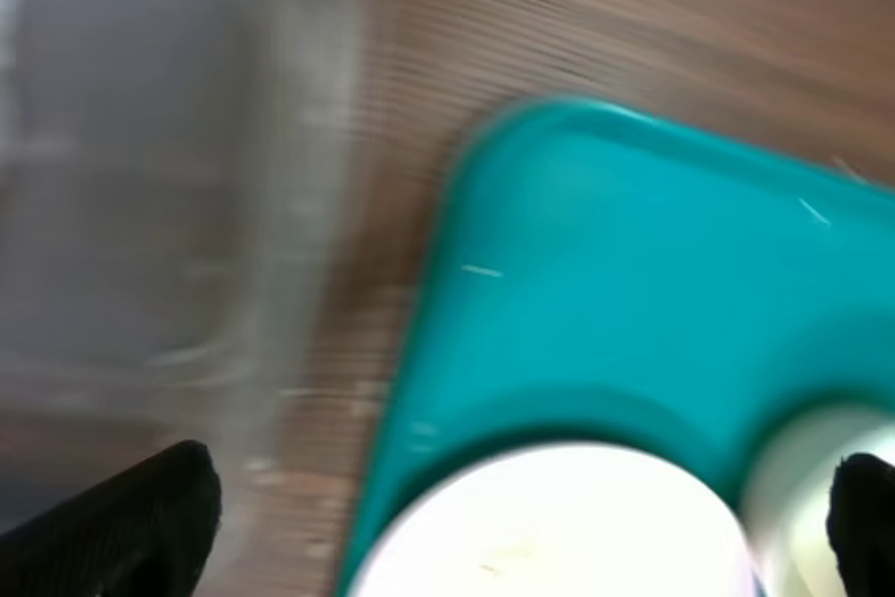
- Along the gripper's pointing direction, would the teal tray @ <681, 287> lie beyond a 7 cm advance? (Y/N)
- Y
- Is the teal tray @ <681, 287> on the gripper's line, within 4.6 cm? (Y/N)
- N
